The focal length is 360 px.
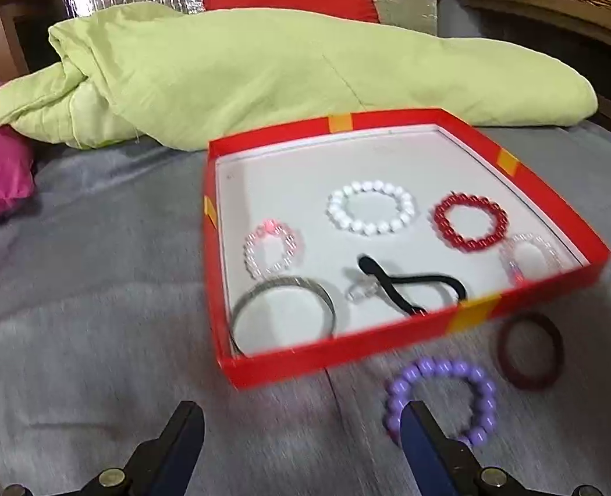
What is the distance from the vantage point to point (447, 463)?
0.072 meters

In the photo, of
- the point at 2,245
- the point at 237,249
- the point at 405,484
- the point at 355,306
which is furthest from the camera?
the point at 2,245

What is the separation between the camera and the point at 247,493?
5.28 inches

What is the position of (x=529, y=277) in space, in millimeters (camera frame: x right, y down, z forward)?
(152, 14, 209)

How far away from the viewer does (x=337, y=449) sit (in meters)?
0.148

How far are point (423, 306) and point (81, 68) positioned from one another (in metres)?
0.459

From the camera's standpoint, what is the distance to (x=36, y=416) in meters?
0.168

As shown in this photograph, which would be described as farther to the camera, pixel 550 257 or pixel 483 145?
pixel 483 145

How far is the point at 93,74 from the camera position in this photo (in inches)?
13.30

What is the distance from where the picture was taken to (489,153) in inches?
12.48

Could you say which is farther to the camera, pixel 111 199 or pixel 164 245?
pixel 111 199

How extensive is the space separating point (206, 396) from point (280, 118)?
32.6 centimetres

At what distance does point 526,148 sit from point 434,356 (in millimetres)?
344

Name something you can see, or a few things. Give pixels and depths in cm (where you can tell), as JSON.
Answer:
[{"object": "dark red ring bangle", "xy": [530, 350]}, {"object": "grey bedcover", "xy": [66, 381], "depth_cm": 18.8}, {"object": "purple bead bracelet", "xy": [443, 401]}]

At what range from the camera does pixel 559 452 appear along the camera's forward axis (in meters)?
0.126

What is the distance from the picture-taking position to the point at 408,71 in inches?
15.44

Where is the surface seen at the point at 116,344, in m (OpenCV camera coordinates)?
(-0.127, 0.060, 0.208)

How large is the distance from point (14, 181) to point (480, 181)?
537 mm
